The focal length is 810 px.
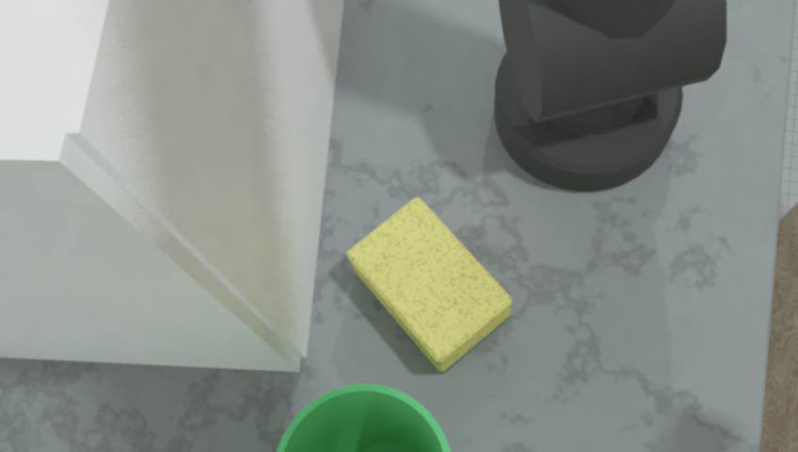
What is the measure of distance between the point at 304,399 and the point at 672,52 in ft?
0.933

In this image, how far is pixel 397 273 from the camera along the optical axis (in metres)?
0.466

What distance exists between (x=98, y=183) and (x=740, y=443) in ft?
1.249

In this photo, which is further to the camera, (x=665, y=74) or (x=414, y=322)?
(x=414, y=322)

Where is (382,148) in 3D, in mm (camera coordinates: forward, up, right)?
(540, 52, -11)

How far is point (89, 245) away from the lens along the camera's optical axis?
0.279 m

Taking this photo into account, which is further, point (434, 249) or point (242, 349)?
point (434, 249)

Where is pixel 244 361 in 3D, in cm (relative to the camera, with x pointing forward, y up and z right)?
(47.0, -7.8, -9.0)

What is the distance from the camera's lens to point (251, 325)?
15.34 inches

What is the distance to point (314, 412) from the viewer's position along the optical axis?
0.374 metres

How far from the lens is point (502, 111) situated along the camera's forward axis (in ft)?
1.656

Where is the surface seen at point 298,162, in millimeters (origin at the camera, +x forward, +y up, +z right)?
(461, 36, -57)

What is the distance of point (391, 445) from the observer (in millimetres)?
468

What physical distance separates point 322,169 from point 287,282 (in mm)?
108

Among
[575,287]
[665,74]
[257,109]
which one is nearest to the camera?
[257,109]

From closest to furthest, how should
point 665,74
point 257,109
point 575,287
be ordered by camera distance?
point 257,109 → point 665,74 → point 575,287

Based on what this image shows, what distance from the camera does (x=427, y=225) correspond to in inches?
18.69

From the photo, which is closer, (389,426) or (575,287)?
(389,426)

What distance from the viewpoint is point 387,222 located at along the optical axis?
478 millimetres

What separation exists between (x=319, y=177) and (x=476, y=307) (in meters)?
0.138

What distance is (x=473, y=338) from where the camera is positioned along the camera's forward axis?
0.461m

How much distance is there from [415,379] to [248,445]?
0.106 m

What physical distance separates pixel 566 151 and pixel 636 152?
0.041 meters
